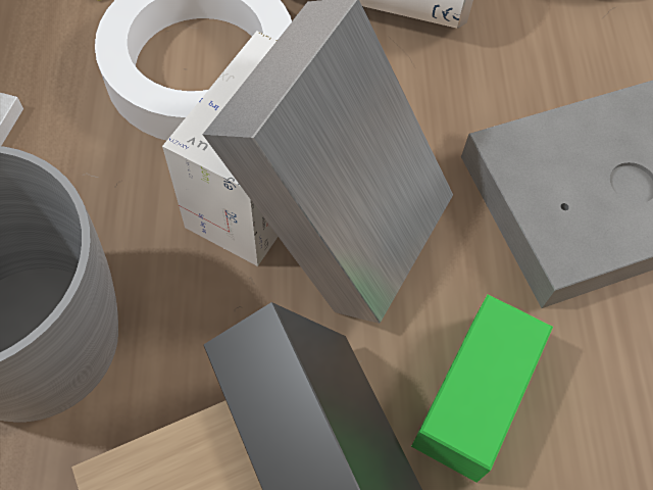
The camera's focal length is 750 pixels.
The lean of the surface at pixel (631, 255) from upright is 90°.
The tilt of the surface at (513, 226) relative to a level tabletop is 88°.
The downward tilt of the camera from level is 62°.
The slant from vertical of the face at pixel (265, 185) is 0°.
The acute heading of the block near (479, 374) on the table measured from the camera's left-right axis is 61°.
